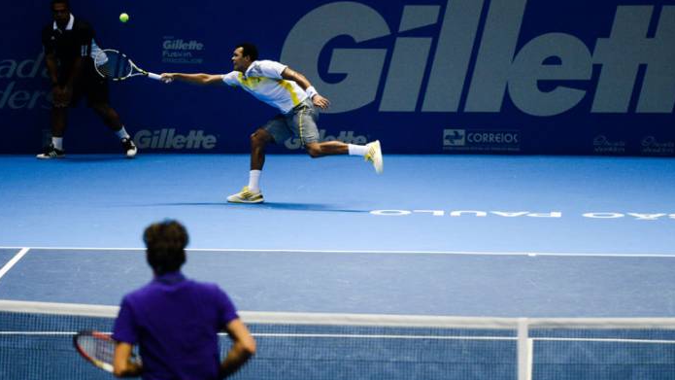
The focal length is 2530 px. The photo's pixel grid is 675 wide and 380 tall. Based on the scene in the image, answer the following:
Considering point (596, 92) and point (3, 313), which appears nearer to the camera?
point (3, 313)

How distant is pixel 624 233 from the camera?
25.2 meters

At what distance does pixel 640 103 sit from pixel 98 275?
17871 millimetres

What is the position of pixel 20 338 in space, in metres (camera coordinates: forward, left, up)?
(15.38, 1.92, -0.90)

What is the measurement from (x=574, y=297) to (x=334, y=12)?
719 inches

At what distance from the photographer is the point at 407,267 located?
70.2 ft

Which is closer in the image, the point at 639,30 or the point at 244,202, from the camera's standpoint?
the point at 244,202

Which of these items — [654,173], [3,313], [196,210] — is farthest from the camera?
[654,173]

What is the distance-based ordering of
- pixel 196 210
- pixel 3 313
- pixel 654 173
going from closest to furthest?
pixel 3 313
pixel 196 210
pixel 654 173

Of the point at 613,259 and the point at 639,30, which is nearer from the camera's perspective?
the point at 613,259

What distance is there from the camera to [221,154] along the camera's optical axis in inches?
1501

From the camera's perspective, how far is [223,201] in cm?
2902

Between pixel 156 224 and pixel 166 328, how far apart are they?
1.31 ft

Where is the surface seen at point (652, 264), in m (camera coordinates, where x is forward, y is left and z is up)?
(21.78, -2.71, -0.65)

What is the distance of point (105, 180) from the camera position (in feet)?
106

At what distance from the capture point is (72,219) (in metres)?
26.4

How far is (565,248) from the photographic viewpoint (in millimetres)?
23489

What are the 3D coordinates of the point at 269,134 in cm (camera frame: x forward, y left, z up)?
(2789, 75, 61)

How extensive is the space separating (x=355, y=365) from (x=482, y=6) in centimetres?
2471

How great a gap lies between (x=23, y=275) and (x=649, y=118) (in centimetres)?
1821

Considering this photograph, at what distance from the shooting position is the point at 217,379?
361 inches

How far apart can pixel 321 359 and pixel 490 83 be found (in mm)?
24383

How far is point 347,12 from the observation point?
121ft
